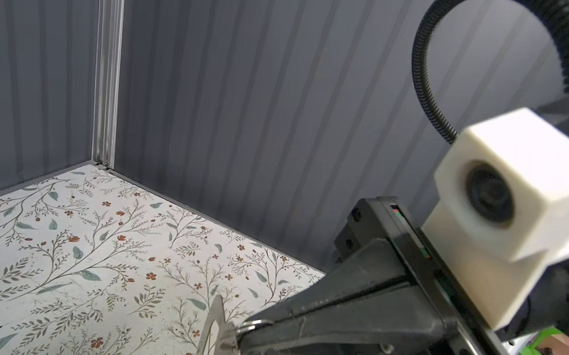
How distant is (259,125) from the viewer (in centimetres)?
64.6

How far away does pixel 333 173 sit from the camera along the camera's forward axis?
64.2cm

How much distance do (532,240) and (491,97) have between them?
22.15 inches

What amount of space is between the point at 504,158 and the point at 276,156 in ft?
1.902

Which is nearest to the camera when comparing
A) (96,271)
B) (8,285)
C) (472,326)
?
(472,326)

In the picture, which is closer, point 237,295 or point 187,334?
point 187,334

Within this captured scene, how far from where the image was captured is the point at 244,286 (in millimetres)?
519

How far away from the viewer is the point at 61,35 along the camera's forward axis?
0.557 m

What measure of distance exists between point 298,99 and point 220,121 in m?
0.183

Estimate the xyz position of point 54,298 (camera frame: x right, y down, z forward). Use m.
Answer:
(-0.320, 0.156, 0.369)

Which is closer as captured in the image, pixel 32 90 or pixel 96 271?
pixel 96 271

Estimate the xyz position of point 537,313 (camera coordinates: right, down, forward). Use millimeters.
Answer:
(141, 72, 171)

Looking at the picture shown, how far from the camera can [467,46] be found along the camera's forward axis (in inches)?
21.04

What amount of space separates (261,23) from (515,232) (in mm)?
590

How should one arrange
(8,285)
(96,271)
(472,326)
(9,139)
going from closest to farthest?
1. (472,326)
2. (8,285)
3. (96,271)
4. (9,139)

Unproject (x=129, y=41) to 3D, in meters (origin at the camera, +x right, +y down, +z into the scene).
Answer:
(-0.354, -0.287, 0.658)

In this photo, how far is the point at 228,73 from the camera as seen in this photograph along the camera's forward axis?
630 mm

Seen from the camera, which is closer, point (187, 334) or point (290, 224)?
point (187, 334)

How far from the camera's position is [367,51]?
565 mm

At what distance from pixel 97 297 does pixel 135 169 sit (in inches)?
16.86

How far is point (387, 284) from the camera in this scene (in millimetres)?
133

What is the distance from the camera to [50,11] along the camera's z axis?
52.0cm

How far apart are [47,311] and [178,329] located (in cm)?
17.2
